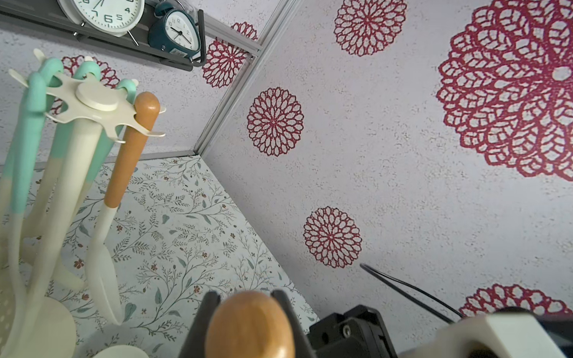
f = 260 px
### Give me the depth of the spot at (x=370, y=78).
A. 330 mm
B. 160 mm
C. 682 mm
C. 682 mm

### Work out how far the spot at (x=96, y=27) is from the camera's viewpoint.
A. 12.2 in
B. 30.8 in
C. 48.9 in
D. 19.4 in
A. 12.2 in

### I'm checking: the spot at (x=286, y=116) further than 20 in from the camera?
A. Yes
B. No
A. Yes

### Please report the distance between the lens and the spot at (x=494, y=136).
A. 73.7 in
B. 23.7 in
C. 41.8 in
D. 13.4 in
B. 23.7 in

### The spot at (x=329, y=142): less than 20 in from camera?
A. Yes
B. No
B. No

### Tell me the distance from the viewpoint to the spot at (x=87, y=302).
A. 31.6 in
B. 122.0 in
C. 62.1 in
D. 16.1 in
D. 16.1 in

